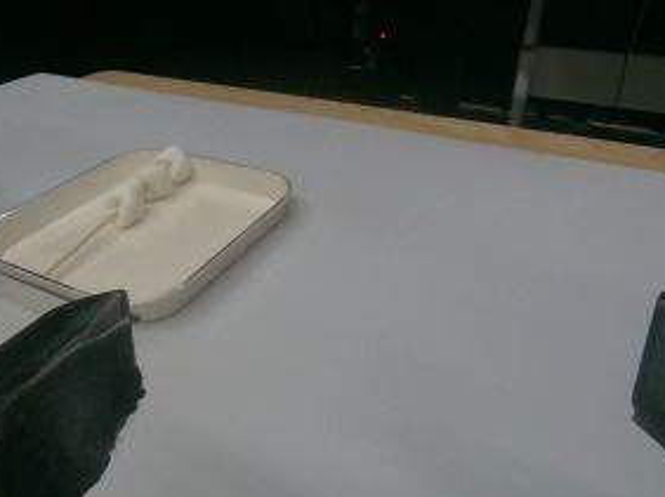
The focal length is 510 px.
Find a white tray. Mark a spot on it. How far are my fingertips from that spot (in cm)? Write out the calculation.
Where the fingertips would meet: pixel (372, 312), depth ~ 11.2 cm
White tray: pixel (161, 257), depth ~ 29.9 cm
Ahead = object depth - fingertip depth = 29.9 - 11.2 = 18.7 cm
Right of the fingertips ~ -10.8 cm
Down from the fingertips ~ -2.1 cm
Straight-line distance = sqrt(ahead**2 + right**2 + down**2) = sqrt(18.7**2 + (-10.8)**2 + (-2.1)**2) = 21.7 cm
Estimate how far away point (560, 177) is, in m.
0.365
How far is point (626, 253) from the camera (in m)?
0.290
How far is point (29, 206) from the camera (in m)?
0.325
